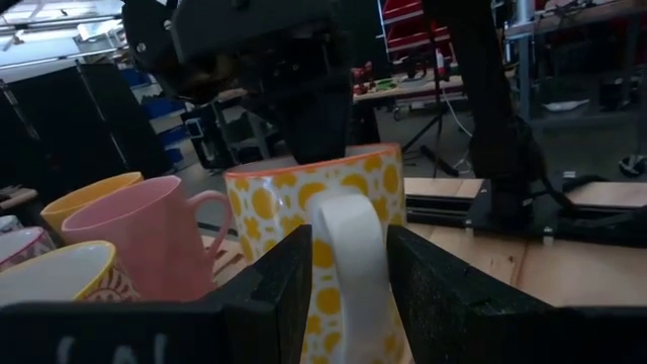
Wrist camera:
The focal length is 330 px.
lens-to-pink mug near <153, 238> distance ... 22.9 cm
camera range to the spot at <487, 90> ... 41.4 cm
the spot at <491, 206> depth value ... 52.7 cm
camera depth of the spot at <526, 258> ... 45.0 cm
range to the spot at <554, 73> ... 287.1 cm
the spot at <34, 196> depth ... 199.3 cm
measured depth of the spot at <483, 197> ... 56.7 cm
